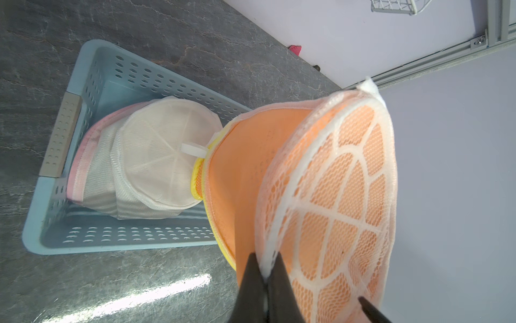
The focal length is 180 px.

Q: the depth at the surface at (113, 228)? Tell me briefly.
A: About 23.9 centimetres from the camera.
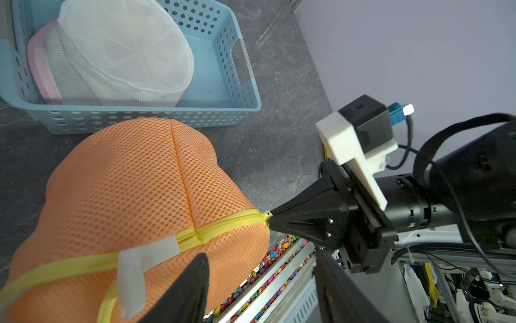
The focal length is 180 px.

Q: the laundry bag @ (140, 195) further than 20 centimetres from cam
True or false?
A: False
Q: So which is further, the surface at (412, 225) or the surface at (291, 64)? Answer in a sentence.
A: The surface at (291, 64) is more distant.
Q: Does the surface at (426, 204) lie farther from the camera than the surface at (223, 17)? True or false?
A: False
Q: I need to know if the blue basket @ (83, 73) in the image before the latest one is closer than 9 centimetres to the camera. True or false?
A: False
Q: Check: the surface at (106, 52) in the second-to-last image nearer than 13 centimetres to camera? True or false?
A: False
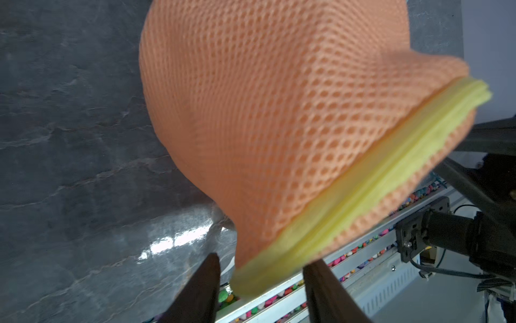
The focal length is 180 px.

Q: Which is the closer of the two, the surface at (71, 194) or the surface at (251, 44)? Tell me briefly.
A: Should be the surface at (251, 44).
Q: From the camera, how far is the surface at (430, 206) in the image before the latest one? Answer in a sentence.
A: That's 16.2 centimetres.
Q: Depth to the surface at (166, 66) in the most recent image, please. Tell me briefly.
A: 8.8 centimetres from the camera.
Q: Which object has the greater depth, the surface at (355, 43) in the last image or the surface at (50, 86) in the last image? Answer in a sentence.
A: The surface at (50, 86) in the last image is more distant.
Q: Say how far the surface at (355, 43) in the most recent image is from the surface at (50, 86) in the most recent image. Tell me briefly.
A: Around 20.3 centimetres, point to point.
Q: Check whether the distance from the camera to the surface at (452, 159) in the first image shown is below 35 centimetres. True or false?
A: False
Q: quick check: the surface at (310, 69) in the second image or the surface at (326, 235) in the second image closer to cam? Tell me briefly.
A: The surface at (326, 235) in the second image, I think.
